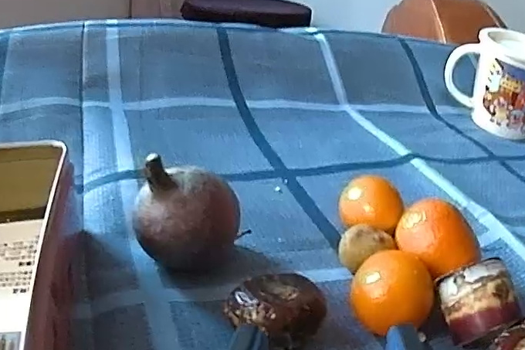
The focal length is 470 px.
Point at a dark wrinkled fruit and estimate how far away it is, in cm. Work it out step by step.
Location: (276, 311)
Endpoints: (240, 285), (319, 328)
Size in the image = √((319 - 240)² + (328 - 285)²) = 90 px
Physical size ≈ 3.5 cm
Depth = focal length × physical size / size in the image = 470 × 3.5 / 90 = 18.3 cm
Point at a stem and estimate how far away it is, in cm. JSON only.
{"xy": [157, 173], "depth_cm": 18.9}
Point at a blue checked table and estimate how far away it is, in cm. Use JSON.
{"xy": [201, 91], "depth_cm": 37.2}
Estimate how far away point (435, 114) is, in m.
0.473
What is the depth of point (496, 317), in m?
0.179
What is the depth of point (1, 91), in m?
0.301
